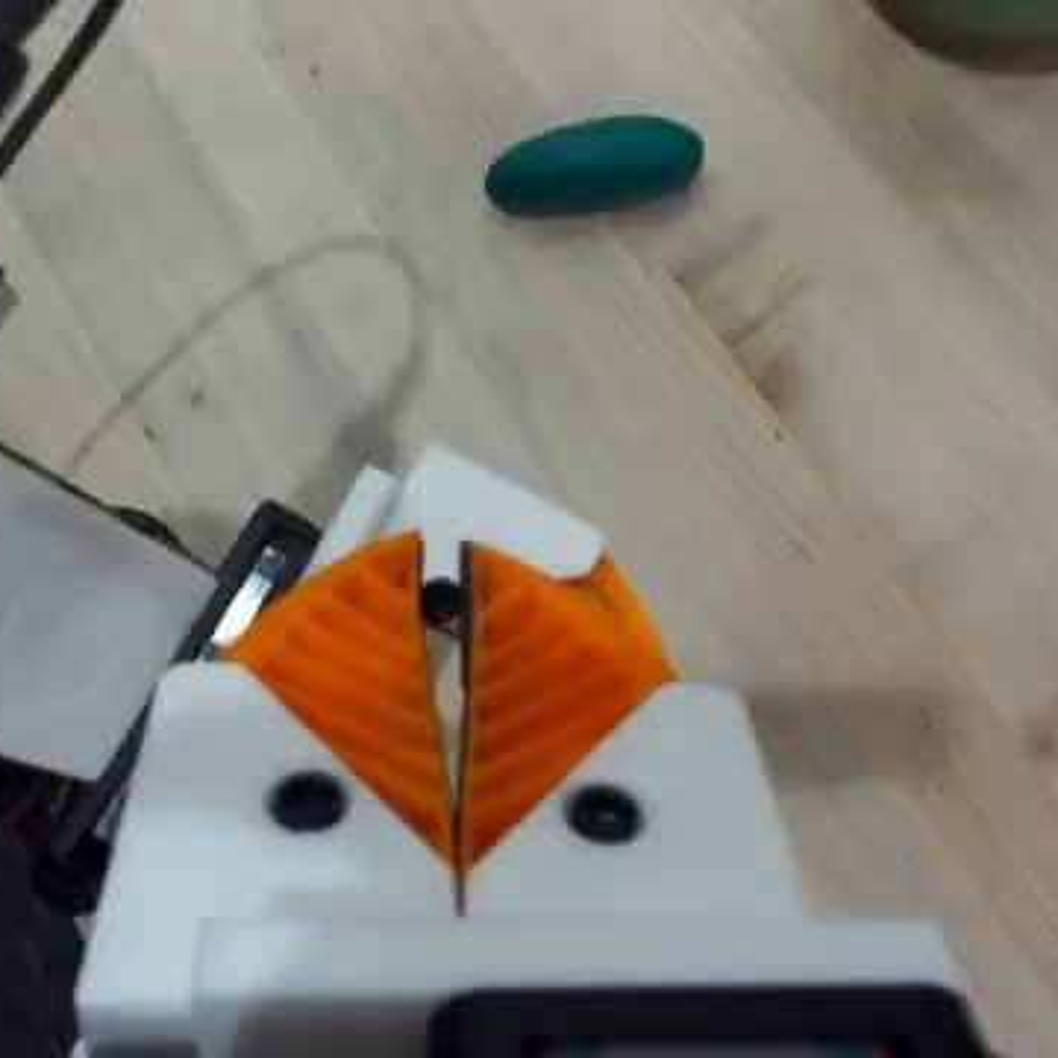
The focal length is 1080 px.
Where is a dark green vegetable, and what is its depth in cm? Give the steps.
Location: (612, 163)
Opposite edges: (485, 188), (704, 144)
Apparent size = √((704 - 485)² + (188 - 144)²) = 223 px
Real size ≈ 9.2 cm
Distance = focal length × real size / apparent size = 1080 × 9.2 / 223 = 44.6 cm
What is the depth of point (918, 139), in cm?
45.5
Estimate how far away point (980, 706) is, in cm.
41.5
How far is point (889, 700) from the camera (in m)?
0.420
